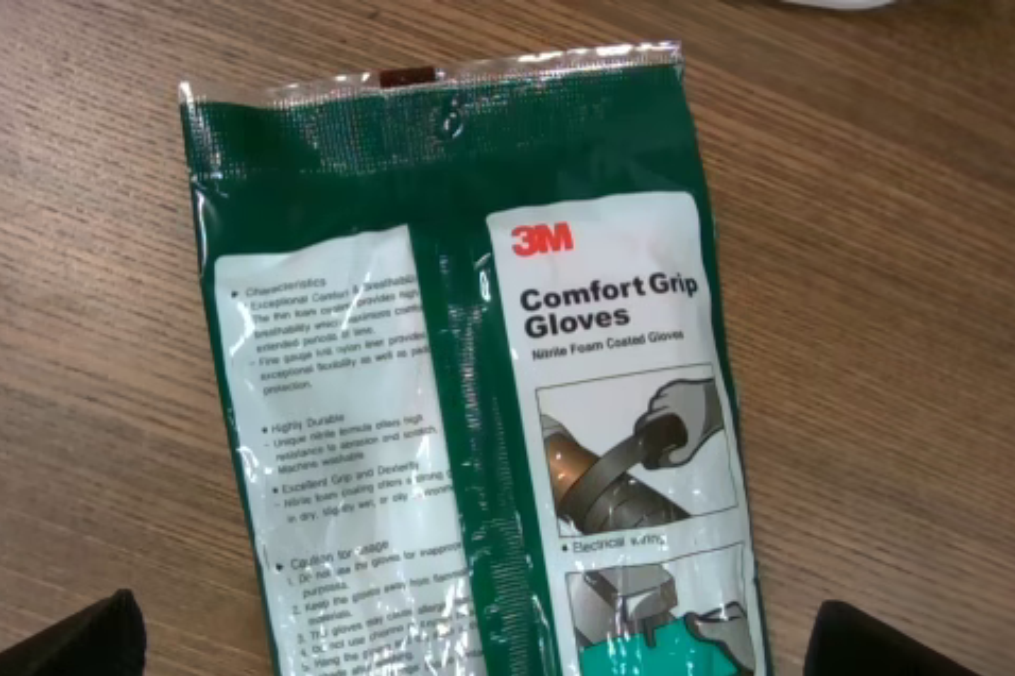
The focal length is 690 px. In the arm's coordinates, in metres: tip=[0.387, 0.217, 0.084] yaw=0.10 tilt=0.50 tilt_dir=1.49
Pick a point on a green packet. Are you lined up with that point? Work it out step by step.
Green packet: pixel (455, 220)
Spot straight below the gripper: (445, 538)
Offset right in the image ≈ 0.002 m
Offset up in the image ≈ 0.082 m
Image right, in the arm's axes = (cos(yaw), sin(yaw)) = (cos(0.10), sin(0.10)) = (0.995, 0.100)
Image up, in the arm's axes = (-sin(yaw), cos(yaw)) = (-0.100, 0.995)
Move = offset right · image right + offset up · image up = 0.002 · (0.995, 0.100) + 0.082 · (-0.100, 0.995) = (-0.006, 0.082) m
Target = tip + move = (0.387, 0.217) + (-0.006, 0.082) = (0.381, 0.299) m
Length of the move = √((-0.006)² + 0.082²) = 0.082 m
Lined up (within 0.02 m)? 0.082 ≥ 0.02, so no
